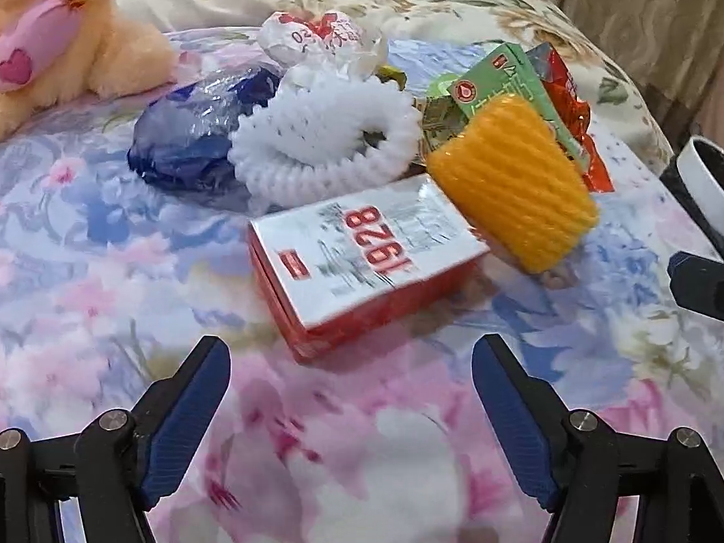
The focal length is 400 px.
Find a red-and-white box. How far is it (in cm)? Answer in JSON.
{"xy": [339, 267], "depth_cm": 14.2}
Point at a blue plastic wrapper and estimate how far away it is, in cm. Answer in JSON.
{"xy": [180, 146], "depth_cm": 17.0}
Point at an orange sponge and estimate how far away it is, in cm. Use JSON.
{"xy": [505, 170], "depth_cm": 16.0}
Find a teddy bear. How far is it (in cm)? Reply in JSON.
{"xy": [42, 34], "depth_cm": 18.1}
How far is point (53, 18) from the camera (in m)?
0.18
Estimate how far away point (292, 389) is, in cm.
13.6
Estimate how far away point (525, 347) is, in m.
0.16
